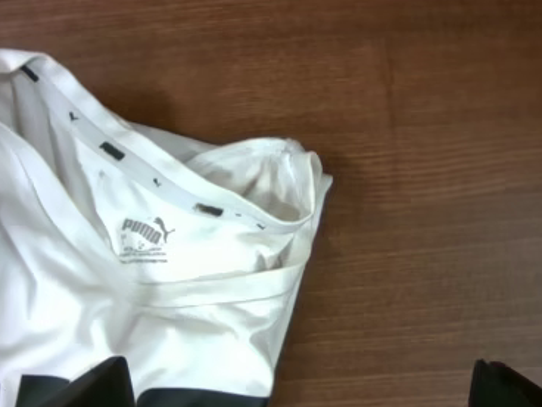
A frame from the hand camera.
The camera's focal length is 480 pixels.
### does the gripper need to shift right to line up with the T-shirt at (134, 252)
Nope

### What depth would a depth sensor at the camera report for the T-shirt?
The camera is 23.8 cm from the T-shirt.

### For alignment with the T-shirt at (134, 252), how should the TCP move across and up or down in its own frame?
The gripper should go 8.9 cm to the left and 4.9 cm down.

